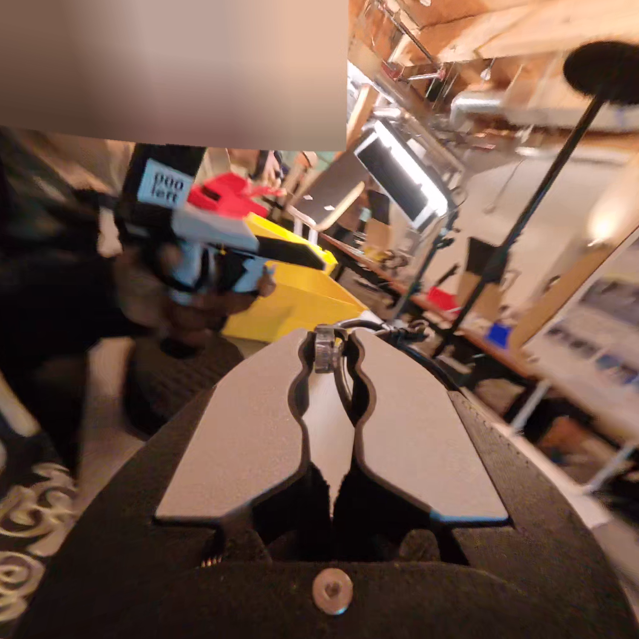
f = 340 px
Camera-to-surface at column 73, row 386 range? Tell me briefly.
Depth: 0.9 feet.
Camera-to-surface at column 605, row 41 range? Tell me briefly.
Depth: 4.5 feet.
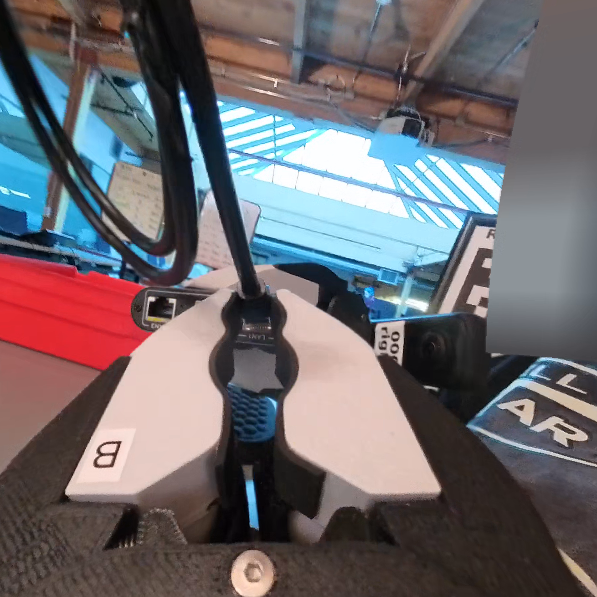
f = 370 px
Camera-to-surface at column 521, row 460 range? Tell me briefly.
Depth: 0.6 feet.
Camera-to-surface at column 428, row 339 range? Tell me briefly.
Depth: 0.8 feet.
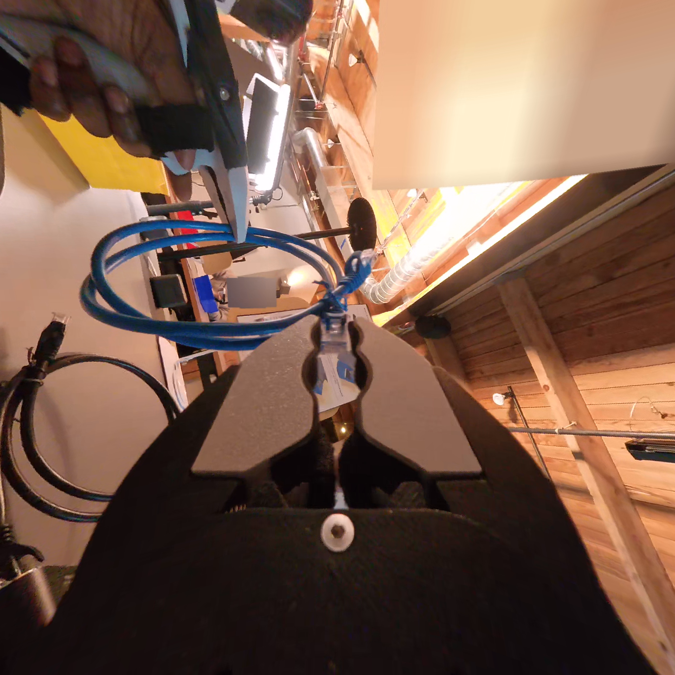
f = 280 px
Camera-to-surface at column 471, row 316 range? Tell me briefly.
Depth: 10.8 feet.
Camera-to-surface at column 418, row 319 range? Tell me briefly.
Depth: 10.9 feet.
